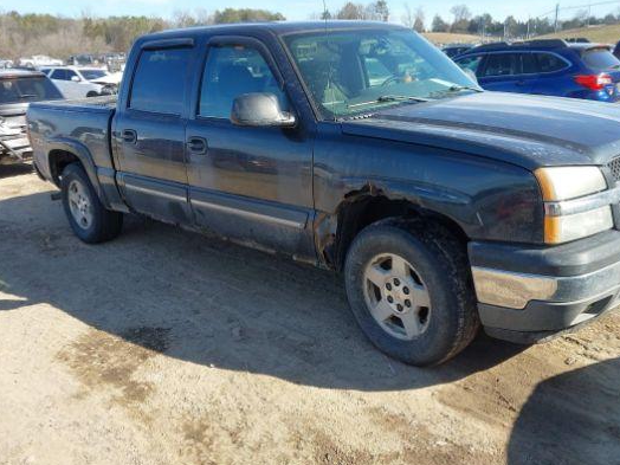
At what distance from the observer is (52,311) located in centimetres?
475

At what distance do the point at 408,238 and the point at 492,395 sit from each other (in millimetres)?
944

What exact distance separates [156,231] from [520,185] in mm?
4542

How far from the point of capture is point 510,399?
3.22 meters

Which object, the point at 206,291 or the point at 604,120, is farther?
the point at 206,291

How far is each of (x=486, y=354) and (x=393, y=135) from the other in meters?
1.44

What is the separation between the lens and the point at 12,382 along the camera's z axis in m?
3.81

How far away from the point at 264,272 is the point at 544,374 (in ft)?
8.13

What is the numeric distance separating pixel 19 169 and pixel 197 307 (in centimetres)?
785

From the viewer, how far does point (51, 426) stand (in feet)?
10.9

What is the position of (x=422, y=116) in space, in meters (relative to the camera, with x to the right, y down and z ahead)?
(0.66, -0.68, 3.56)

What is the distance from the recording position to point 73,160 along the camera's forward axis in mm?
6352

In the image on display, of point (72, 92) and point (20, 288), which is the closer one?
point (20, 288)

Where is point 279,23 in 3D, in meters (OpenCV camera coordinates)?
(-0.21, -1.50, 4.38)

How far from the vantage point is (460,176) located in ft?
9.87

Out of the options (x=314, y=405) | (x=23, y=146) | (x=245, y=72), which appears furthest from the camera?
(x=23, y=146)

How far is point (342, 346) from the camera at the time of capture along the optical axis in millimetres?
3887

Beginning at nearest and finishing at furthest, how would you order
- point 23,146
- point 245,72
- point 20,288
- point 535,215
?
point 535,215
point 245,72
point 20,288
point 23,146

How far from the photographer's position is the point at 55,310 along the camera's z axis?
4.77 m

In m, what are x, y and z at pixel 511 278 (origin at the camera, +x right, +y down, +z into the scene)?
(0.96, 0.22, 2.90)

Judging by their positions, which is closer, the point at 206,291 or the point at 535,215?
the point at 535,215

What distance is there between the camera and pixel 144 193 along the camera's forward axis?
5178 mm

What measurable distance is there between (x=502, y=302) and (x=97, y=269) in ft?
12.6
